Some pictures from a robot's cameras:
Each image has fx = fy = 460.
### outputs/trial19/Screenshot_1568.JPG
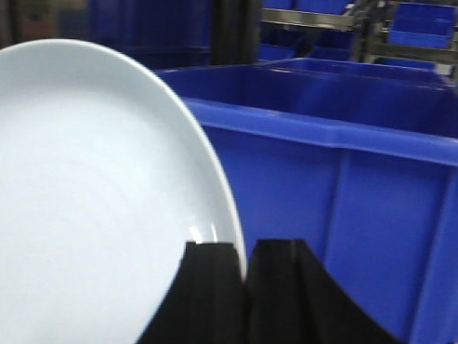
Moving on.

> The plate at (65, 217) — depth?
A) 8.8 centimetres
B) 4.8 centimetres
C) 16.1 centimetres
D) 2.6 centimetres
C
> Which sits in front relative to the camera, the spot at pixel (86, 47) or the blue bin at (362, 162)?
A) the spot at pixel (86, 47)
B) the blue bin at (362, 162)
A
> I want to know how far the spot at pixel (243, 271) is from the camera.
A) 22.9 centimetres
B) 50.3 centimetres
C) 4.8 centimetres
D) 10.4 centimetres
D
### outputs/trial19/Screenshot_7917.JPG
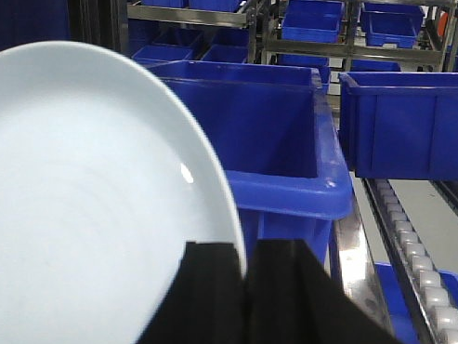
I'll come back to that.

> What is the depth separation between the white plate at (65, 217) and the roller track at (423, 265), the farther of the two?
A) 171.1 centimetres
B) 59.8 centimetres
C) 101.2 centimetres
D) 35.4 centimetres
D
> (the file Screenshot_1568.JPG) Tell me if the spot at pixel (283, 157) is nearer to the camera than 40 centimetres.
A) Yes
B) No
A
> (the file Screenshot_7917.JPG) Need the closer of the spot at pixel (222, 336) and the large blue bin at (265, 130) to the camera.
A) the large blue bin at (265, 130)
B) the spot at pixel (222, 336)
B
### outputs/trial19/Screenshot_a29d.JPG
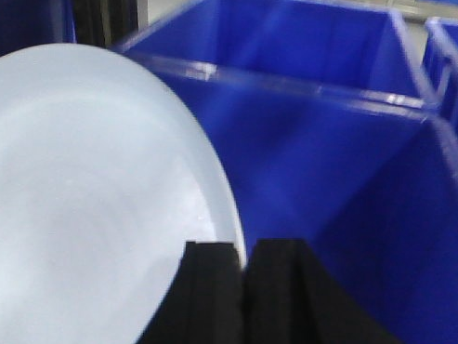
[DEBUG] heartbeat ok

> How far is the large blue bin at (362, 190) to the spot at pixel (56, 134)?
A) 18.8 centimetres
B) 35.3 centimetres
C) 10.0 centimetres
B
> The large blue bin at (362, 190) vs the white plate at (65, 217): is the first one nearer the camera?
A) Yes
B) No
B
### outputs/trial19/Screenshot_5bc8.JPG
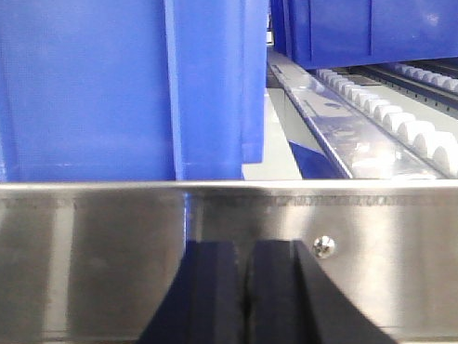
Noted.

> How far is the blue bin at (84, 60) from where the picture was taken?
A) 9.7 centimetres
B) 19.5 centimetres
B
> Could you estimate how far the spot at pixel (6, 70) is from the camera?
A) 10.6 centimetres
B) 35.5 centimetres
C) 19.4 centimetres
C
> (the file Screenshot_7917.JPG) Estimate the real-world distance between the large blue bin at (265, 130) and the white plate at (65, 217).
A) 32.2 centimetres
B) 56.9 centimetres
B
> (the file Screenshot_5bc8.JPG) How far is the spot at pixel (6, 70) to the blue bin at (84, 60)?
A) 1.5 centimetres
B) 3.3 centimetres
B
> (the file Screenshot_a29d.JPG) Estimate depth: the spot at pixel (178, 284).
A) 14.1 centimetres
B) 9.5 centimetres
B
